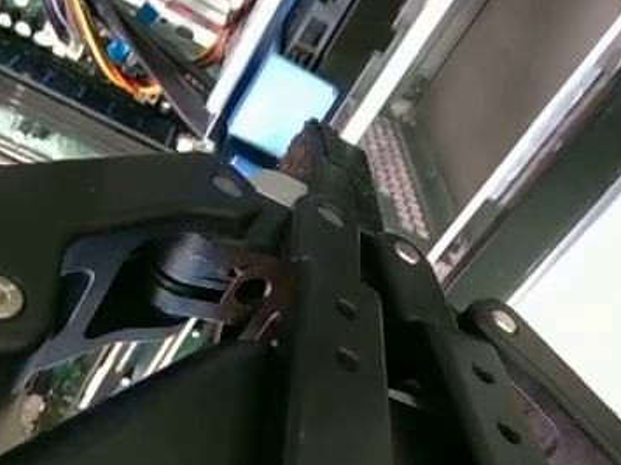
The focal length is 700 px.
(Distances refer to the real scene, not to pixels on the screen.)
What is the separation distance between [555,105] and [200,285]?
117 mm

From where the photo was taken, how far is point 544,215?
196mm

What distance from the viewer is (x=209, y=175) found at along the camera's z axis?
11.8 cm

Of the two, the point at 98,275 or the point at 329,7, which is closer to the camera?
the point at 98,275

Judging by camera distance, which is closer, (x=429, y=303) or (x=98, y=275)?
(x=98, y=275)

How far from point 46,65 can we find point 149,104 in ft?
0.166

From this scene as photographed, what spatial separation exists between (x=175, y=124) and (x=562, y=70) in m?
0.183

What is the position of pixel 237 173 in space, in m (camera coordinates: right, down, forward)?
(-0.013, -0.010, 0.123)

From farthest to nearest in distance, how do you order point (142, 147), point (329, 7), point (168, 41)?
point (142, 147) > point (168, 41) > point (329, 7)

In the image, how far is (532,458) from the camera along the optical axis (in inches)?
3.40

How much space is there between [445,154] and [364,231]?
6.49 inches

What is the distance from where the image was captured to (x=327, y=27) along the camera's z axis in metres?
0.188

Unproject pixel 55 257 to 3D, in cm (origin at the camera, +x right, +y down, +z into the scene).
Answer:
(-3.1, 0.3, 8.2)

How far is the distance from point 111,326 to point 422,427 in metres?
0.050

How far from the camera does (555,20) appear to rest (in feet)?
0.820

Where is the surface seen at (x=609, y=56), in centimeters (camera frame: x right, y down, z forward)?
(7.6, -4.5, 17.8)

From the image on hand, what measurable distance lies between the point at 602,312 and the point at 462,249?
27.4cm

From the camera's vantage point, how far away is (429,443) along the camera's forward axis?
9.2 cm

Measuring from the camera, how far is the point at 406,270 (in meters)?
0.128

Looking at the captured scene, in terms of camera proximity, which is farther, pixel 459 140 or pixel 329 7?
pixel 459 140

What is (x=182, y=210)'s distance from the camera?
0.347 feet

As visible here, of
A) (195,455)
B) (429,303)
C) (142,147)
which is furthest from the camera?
(142,147)

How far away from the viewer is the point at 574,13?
239 mm
